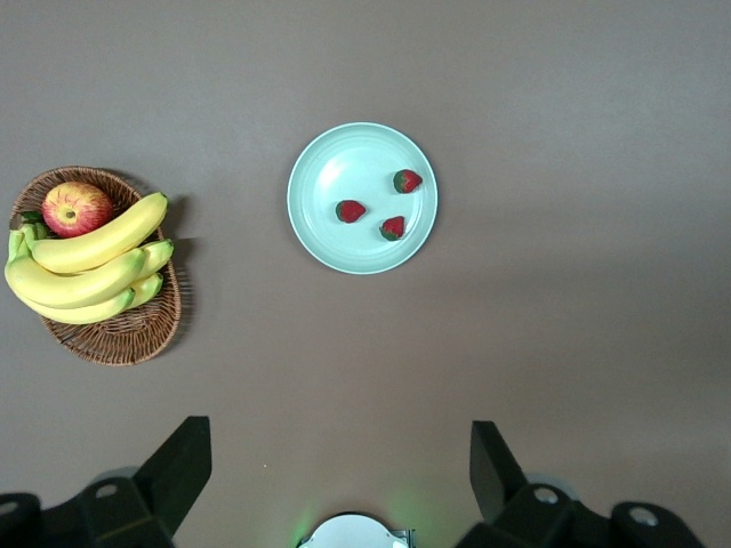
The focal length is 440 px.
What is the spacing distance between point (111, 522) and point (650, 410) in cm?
78.8

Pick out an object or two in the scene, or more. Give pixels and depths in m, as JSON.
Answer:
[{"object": "plate", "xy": [344, 160], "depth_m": 0.593}, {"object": "red-yellow apple", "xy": [75, 208], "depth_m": 0.540}, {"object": "brown wicker basket", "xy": [115, 331], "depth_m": 0.644}]

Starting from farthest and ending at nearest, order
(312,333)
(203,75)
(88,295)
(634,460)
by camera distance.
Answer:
(634,460) > (312,333) > (203,75) > (88,295)

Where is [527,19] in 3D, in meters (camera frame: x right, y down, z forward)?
(0.200, -0.329, 0.557)

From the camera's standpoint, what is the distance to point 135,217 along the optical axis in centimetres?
54.1

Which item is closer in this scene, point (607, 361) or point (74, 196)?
point (74, 196)

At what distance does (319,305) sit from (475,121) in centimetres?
33.2

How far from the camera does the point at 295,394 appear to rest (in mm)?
678

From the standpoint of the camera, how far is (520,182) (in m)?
0.604

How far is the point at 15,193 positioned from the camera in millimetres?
604

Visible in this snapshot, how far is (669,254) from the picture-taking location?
630 mm

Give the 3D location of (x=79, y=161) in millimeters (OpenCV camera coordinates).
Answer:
(-392, -159, 594)

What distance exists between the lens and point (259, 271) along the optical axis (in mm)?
633

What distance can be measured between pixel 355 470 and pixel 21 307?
56.1 cm

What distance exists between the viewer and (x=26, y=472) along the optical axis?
70.8 centimetres

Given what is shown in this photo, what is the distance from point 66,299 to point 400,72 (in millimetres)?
503

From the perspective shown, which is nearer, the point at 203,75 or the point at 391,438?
the point at 203,75

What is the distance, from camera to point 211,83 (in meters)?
0.572
